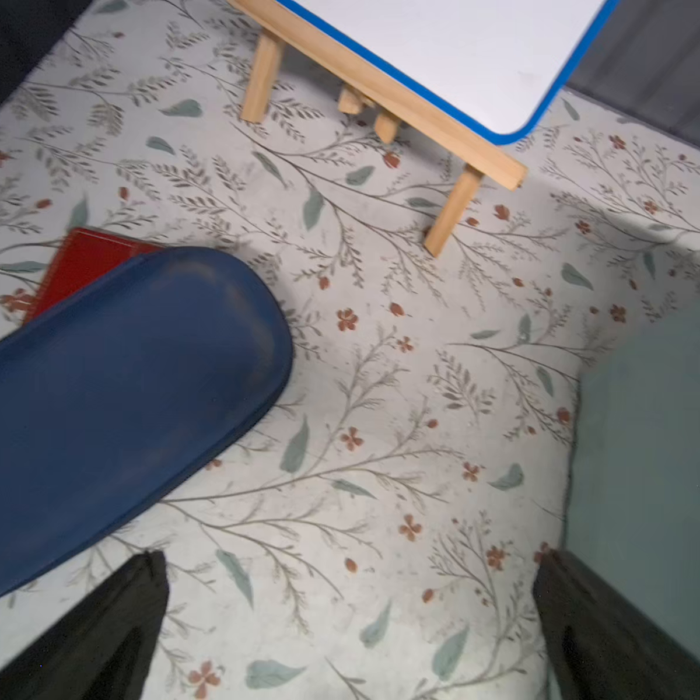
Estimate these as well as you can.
1. how far do the fingers have to go forward to get to the red stitched cover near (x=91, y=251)
Measure in metres.
Looks like 0.181 m.
2. In which direction and by how much should the end effector translate sideways to align with the red stitched cover, in metres?
Maybe 0.157 m to the left.
3. Wrist camera view: which way, up or down, to aim the gripper at the red stitched cover?
Should be up.
